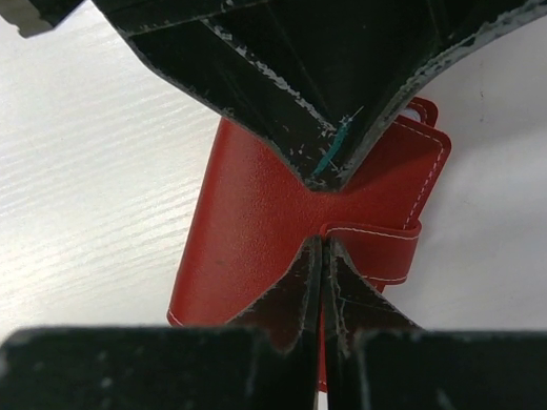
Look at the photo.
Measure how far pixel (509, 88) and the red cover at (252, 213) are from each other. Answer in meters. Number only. 0.102
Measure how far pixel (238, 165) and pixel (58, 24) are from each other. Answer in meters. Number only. 0.091
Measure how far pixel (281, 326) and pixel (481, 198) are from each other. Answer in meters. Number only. 0.117
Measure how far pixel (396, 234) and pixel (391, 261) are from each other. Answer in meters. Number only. 0.010
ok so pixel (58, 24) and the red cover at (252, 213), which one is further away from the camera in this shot red cover at (252, 213)
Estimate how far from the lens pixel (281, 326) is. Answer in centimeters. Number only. 7.8
